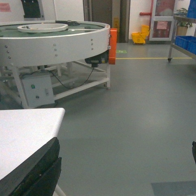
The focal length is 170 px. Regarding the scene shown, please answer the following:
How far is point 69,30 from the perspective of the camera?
7.015 ft

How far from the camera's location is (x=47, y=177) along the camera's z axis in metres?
0.086

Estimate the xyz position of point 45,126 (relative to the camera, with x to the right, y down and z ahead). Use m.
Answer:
(-0.160, 0.088, 0.517)

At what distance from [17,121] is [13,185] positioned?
529mm

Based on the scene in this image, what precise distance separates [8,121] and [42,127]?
0.123 meters

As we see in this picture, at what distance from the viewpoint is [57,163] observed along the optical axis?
0.100 metres

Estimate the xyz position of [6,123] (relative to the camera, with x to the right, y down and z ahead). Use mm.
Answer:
(-283, 82, 540)

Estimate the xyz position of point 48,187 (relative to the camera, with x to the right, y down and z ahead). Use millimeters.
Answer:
(-26, 47, 87)

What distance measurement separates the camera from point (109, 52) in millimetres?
2061

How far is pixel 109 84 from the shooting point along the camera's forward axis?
7.964 ft

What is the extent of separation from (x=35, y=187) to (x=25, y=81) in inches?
67.05

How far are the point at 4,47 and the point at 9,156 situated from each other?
1302 mm

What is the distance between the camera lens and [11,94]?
2.029m

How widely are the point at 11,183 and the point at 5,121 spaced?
1.806 feet

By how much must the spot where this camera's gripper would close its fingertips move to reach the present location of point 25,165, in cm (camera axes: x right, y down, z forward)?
(-5.1, 0.6, -2.2)

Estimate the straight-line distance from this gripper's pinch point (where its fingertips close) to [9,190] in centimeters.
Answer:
6.2

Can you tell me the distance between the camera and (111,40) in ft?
6.698

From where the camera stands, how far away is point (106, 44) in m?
1.966

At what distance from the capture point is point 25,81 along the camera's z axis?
163.5 centimetres

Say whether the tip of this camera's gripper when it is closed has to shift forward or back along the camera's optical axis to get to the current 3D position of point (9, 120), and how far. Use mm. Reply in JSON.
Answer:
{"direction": "forward", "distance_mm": 458}

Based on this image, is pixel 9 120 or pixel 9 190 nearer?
pixel 9 190

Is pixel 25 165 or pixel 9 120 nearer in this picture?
pixel 25 165
